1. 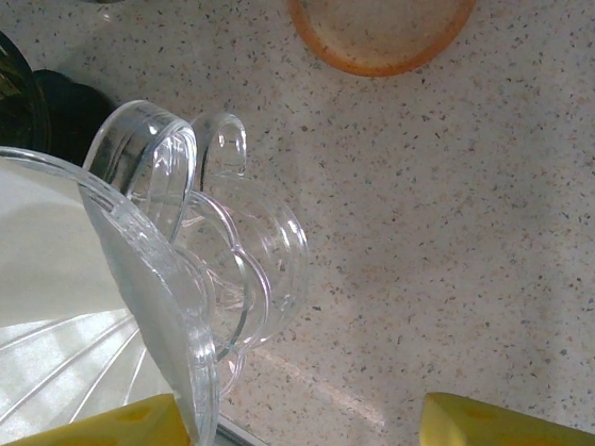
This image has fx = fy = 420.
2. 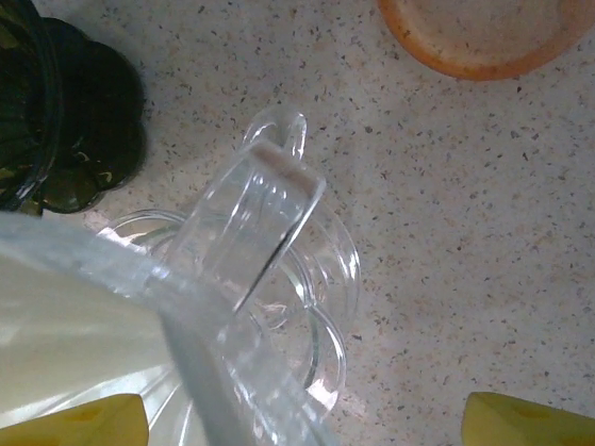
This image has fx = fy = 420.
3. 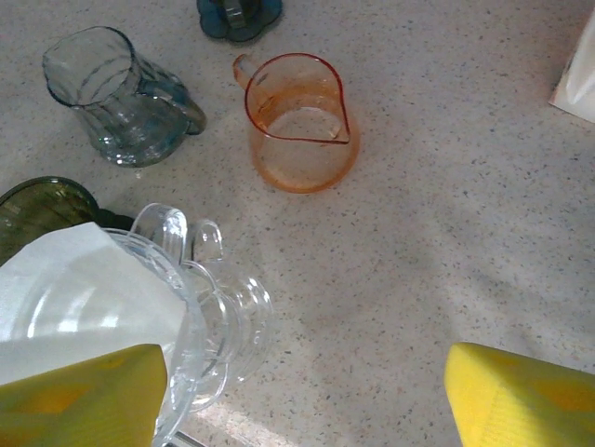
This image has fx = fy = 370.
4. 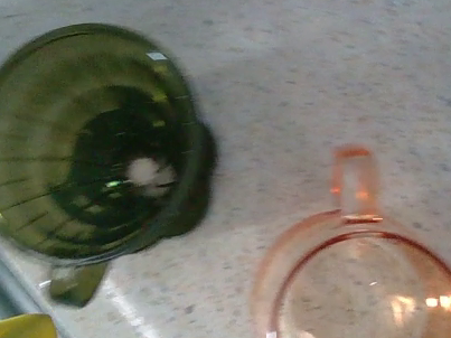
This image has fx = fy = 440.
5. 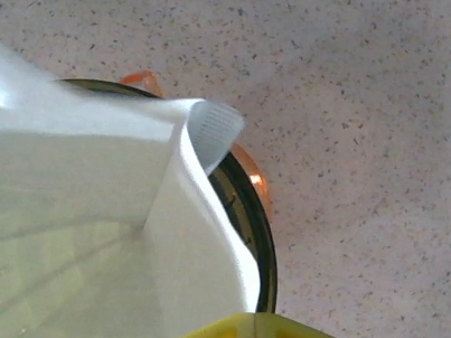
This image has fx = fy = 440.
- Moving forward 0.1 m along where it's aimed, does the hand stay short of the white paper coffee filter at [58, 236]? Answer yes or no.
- no
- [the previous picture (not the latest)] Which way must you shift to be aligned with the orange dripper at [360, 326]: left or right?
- right
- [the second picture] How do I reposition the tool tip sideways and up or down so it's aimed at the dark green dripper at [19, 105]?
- 0.146 m left; 0.049 m up
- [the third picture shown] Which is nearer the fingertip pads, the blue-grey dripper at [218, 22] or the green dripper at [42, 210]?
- the green dripper
